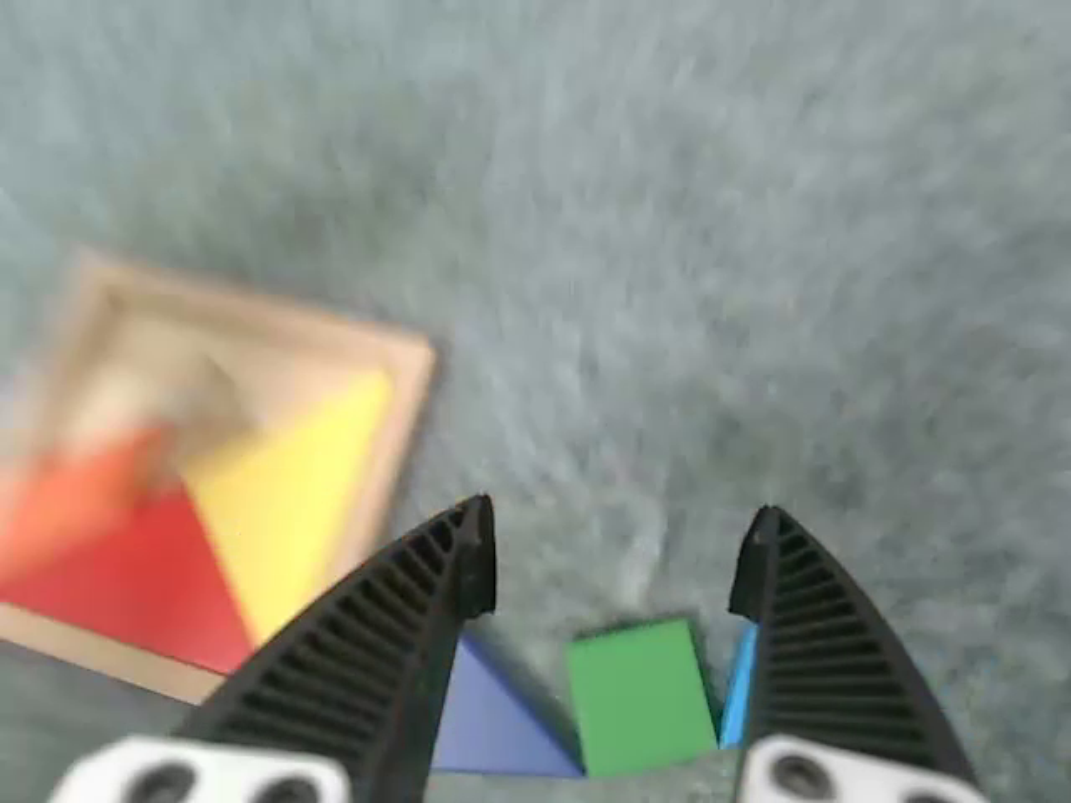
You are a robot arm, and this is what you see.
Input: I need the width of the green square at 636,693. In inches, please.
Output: I'd put it at 1.6 inches.
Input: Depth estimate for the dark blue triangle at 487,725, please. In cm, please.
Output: 22.4 centimeters.
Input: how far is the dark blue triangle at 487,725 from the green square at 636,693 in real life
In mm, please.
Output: It comes to 45 millimeters.
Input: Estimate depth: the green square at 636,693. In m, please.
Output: Looks like 0.220 meters.
